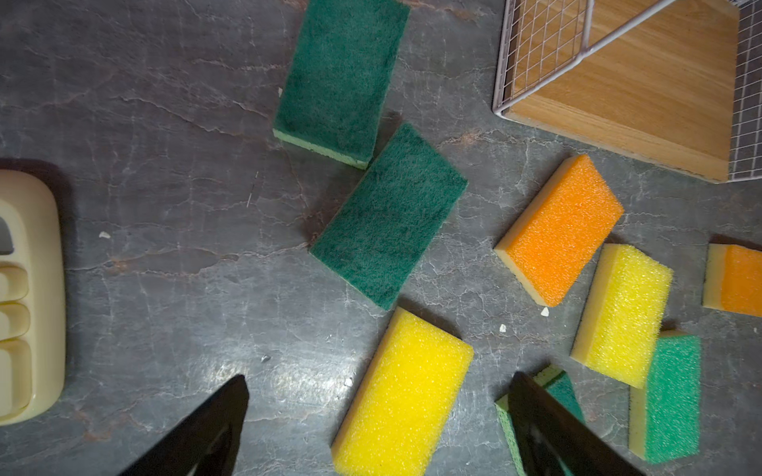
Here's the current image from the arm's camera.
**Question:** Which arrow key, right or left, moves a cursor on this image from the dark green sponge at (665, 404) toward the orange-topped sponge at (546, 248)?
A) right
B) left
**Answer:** B

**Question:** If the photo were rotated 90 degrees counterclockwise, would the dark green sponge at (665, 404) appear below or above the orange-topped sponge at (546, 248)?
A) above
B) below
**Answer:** A

